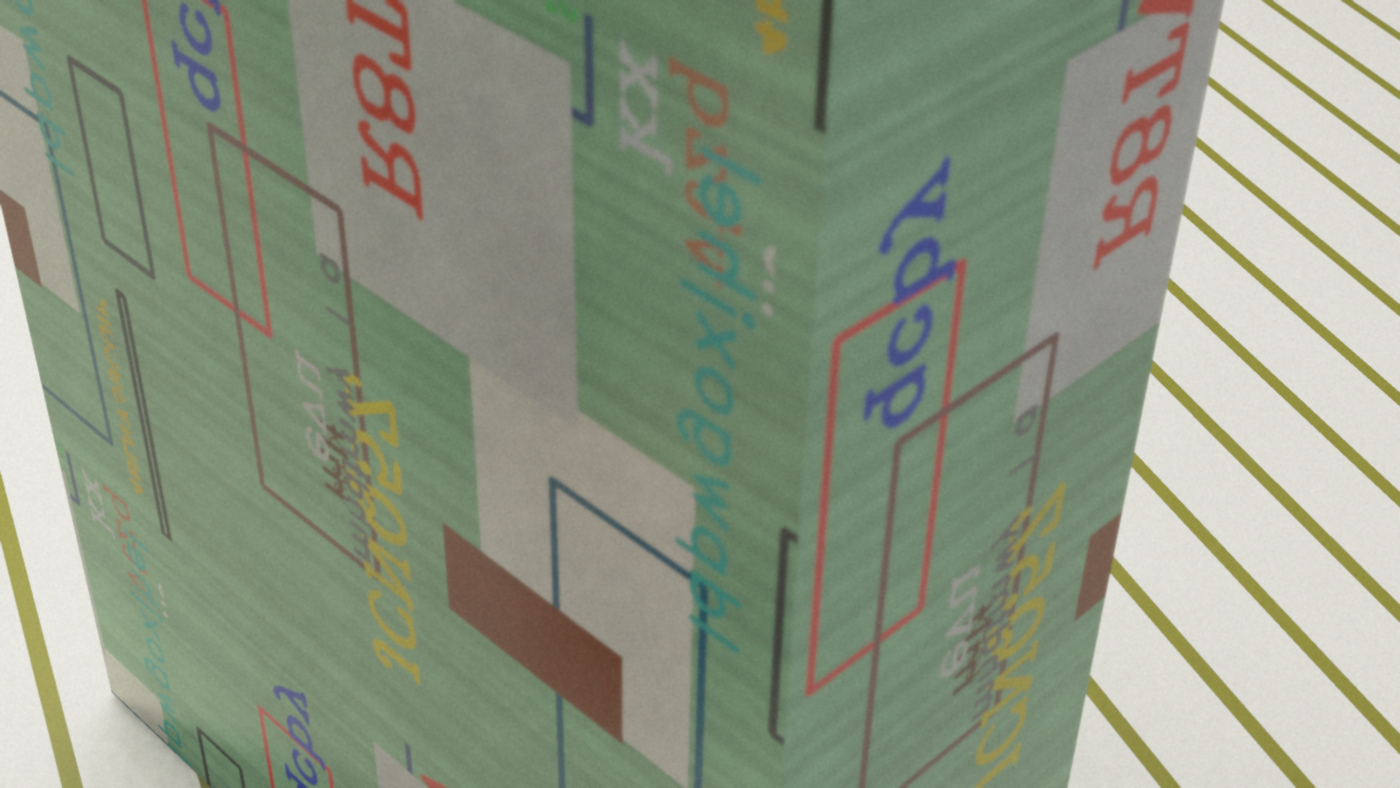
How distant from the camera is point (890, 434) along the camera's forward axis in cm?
18.9

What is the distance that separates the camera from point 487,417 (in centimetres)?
21.7

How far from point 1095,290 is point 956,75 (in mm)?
45

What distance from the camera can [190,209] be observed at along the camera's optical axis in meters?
0.247

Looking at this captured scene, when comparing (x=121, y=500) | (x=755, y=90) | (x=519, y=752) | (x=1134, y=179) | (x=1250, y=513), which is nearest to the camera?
(x=755, y=90)

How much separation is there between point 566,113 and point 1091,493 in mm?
82

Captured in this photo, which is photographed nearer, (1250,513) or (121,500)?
(121,500)

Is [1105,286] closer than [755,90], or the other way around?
[755,90]

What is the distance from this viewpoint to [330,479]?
9.92 inches

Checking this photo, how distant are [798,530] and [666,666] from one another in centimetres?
3.4

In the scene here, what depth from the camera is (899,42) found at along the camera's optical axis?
161mm

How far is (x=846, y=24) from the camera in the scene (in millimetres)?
154

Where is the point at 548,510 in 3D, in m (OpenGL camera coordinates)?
(-0.016, -0.012, -0.216)

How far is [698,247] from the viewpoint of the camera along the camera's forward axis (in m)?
0.177

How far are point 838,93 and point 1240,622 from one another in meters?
0.243

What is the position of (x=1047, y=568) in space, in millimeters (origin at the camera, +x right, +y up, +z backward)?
(40, -20, -231)

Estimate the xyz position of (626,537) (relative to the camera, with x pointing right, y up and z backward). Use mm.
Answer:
(-8, -15, -207)

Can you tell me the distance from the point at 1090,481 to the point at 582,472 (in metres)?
0.060

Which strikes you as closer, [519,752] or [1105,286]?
[1105,286]

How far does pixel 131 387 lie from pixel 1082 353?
0.465ft

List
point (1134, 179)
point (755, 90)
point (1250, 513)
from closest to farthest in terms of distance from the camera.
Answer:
point (755, 90) → point (1134, 179) → point (1250, 513)

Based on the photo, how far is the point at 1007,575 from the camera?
223 millimetres

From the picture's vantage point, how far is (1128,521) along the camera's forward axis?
1.300 feet
